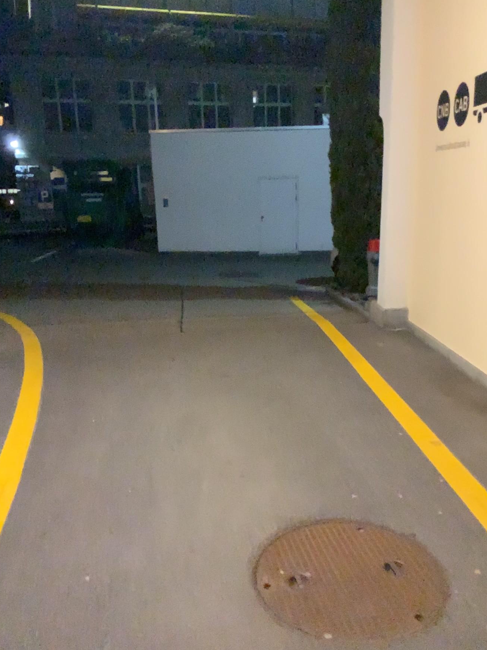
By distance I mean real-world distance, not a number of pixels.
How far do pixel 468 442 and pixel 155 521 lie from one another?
1.86 metres

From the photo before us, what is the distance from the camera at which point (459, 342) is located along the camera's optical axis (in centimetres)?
470

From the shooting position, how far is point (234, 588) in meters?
2.23

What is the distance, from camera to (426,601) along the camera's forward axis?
2.13 meters

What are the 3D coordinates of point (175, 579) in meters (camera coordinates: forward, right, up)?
(2.29, -0.27, -0.99)

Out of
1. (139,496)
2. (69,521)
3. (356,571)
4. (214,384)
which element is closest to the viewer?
(356,571)

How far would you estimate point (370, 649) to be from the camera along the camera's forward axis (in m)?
1.92

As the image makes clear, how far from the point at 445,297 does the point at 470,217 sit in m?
0.73

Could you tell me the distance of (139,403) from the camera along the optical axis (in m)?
4.15

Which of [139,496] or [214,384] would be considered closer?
[139,496]

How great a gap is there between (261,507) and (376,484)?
612 millimetres

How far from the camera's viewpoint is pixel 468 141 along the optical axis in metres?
4.44

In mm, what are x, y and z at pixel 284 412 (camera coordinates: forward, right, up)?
(3962, 275, -588)

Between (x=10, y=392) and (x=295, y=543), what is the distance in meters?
2.84

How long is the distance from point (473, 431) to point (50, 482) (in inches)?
97.3

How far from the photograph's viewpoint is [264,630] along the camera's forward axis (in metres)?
2.02

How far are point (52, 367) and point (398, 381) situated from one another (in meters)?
2.82

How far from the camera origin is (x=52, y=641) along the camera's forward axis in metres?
1.99

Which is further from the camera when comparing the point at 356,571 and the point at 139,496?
the point at 139,496

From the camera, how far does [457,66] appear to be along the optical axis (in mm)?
4548

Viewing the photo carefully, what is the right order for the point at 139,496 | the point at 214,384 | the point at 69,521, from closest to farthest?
the point at 69,521 → the point at 139,496 → the point at 214,384

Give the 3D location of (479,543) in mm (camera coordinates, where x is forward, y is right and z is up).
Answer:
(2460, 993, -919)
